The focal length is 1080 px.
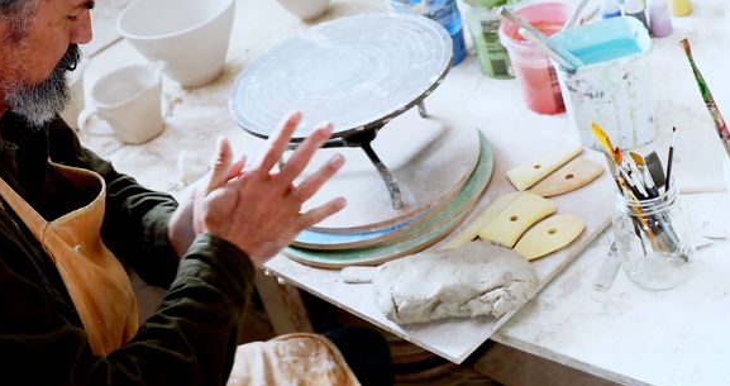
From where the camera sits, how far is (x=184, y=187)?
2.30 meters

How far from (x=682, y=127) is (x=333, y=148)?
65 centimetres

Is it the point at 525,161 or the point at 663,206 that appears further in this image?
the point at 525,161

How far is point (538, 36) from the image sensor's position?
1896 mm

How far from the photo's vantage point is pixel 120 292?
188cm

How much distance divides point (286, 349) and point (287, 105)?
0.47m

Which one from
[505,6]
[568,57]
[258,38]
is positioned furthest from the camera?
[258,38]

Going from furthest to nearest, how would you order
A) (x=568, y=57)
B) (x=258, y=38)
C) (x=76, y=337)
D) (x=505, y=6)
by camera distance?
1. (x=258, y=38)
2. (x=505, y=6)
3. (x=568, y=57)
4. (x=76, y=337)

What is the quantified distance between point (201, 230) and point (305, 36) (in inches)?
26.8

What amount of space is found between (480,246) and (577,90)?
13.5 inches

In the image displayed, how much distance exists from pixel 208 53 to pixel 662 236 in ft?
4.23

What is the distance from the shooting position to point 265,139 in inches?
86.1

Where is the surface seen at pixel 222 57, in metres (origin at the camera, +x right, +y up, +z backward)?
(-0.35, 0.33, -2.64)

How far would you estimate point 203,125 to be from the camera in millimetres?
2499

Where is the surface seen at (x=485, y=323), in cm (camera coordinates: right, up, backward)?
(19, -21, -173)

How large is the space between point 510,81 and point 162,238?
811 mm

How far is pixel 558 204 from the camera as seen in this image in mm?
1915

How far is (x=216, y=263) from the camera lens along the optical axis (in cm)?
168

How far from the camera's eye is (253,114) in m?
2.07

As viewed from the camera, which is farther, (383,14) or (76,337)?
(383,14)

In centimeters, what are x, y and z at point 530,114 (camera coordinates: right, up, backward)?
(33, 16, -218)

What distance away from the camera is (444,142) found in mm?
2091

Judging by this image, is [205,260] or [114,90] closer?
[205,260]
